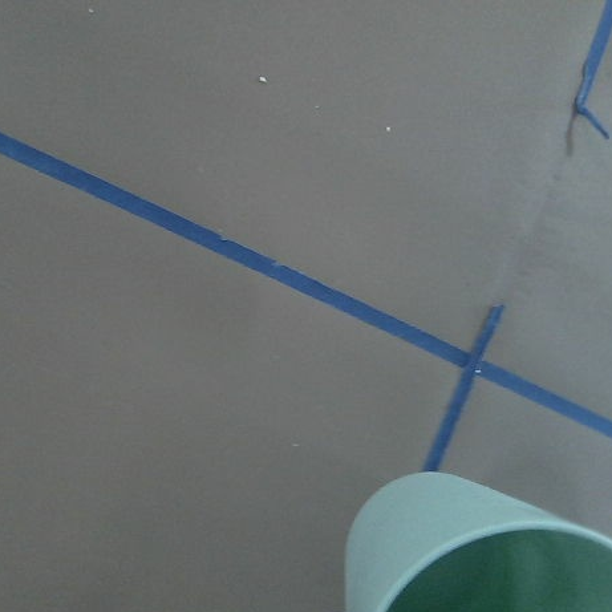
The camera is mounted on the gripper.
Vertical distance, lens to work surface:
0.335 m
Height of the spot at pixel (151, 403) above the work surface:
0.000 m
